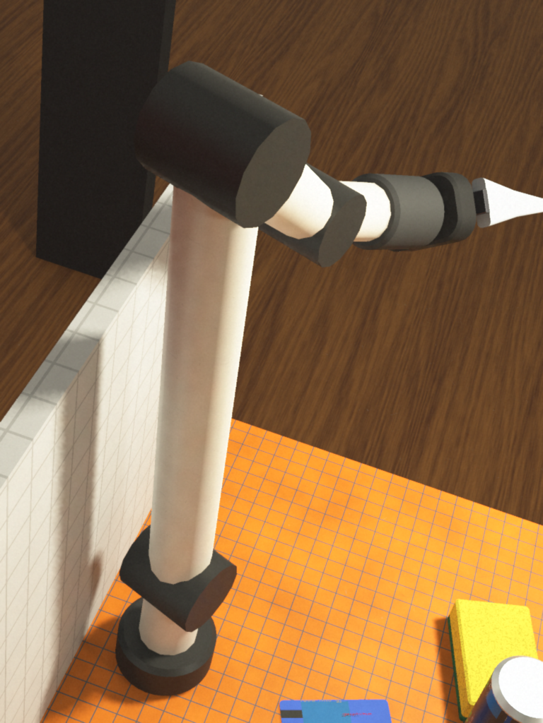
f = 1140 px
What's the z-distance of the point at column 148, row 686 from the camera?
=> ~851 mm
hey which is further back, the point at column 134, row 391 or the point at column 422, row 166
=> The point at column 422, row 166
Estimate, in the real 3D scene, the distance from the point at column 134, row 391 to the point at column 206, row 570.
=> ~133 mm
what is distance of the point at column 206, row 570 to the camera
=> ~786 mm
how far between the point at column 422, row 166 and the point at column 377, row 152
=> ~116 mm
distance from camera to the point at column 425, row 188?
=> ~873 mm
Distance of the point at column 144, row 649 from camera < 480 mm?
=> No
